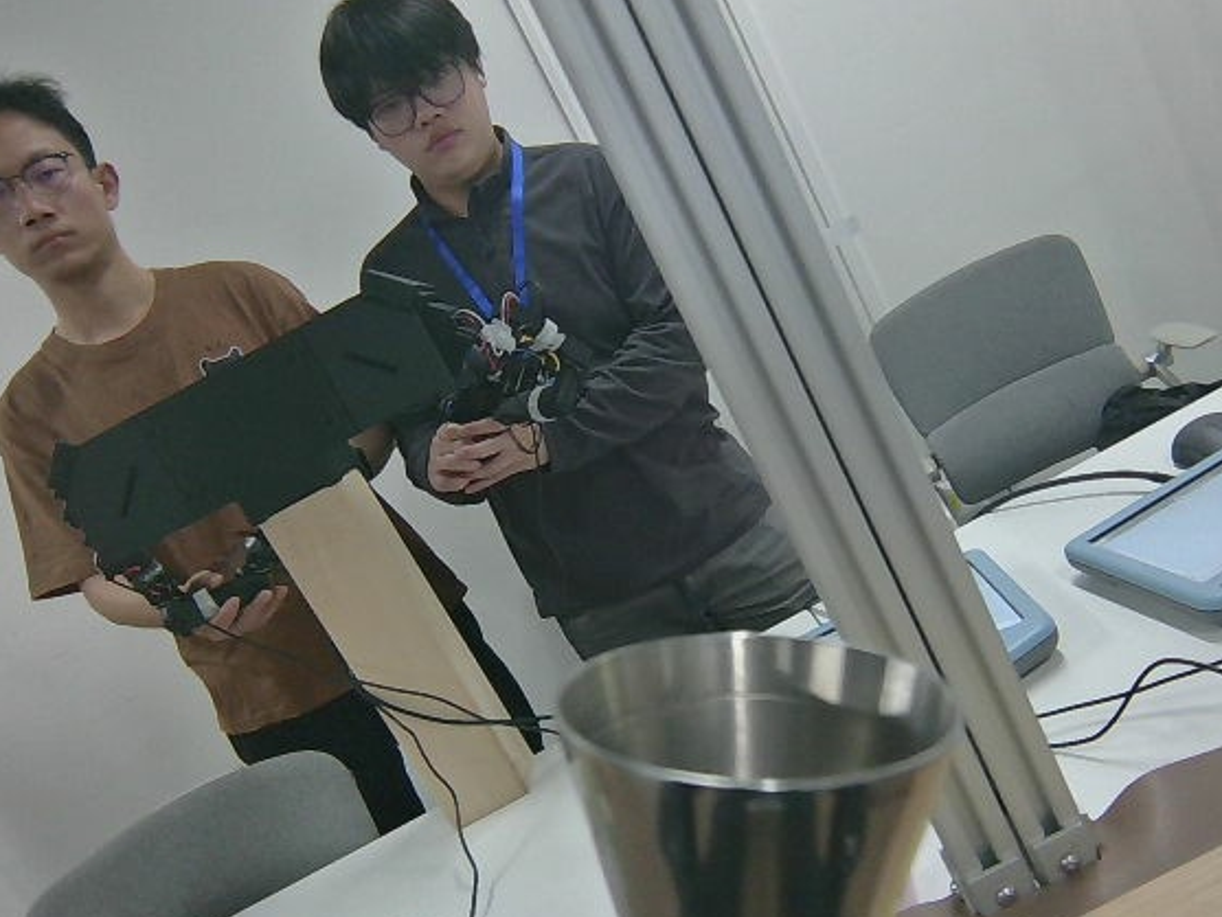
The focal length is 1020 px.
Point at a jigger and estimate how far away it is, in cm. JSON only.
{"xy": [725, 817], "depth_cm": 15.0}
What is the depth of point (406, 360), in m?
1.010
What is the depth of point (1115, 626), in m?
0.848
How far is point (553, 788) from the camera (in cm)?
109.9
